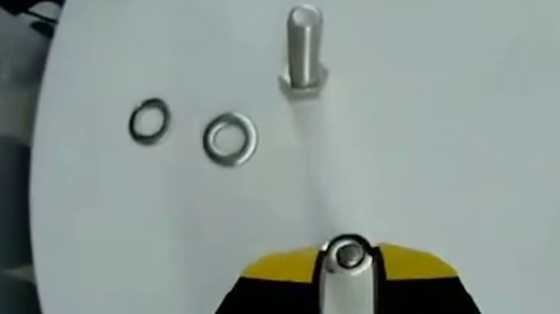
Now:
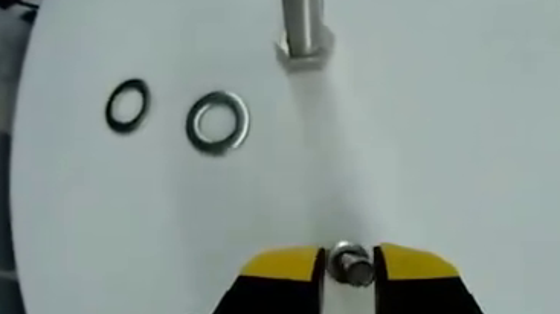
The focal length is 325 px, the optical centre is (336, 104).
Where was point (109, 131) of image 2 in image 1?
[131, 143]
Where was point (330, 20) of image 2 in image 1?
[326, 57]
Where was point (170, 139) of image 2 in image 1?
[186, 152]
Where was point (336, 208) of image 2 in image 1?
[328, 213]
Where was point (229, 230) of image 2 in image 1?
[238, 230]
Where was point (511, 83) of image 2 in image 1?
[481, 111]
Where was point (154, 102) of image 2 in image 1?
[173, 120]
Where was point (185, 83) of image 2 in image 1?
[199, 102]
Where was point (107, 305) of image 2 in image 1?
[123, 296]
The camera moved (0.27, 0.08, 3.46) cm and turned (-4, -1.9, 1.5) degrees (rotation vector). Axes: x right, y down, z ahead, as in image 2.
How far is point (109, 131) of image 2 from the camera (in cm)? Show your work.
Same point in image 1: (131, 143)
Lens distortion: too large to triangulate
Depth by eye: about 16.0 cm
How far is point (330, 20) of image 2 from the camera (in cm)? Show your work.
Same point in image 1: (326, 57)
Lens distortion: small
Corrected for the turn = (326, 57) rotated by (4, 1.9, -1.5) degrees = (335, 34)
Shift in y = 34 - 20 = 14 px
Pixels from centre = 34 - 104 = -70 px
Depth = (focal length * move down - pixels from centre * move ahead) / shift = (325 * 0.08 - (-70) * 3.46) / 14 = (26 - (-242.2)) / 14 = 268.2 / 14 = 19.2 cm
